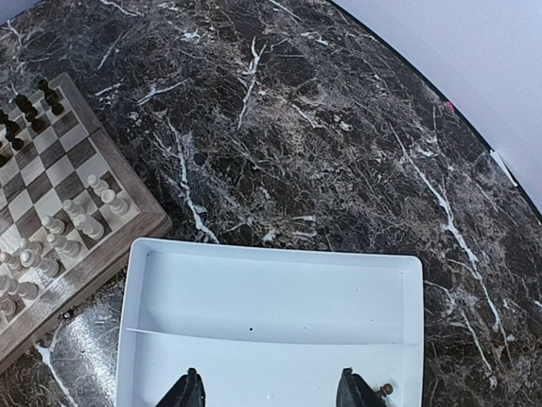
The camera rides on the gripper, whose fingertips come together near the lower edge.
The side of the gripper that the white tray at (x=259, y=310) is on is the left.
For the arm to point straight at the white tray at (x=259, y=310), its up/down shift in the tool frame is 10.8 cm down.
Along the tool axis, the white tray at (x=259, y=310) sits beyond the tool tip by 16.7 cm.
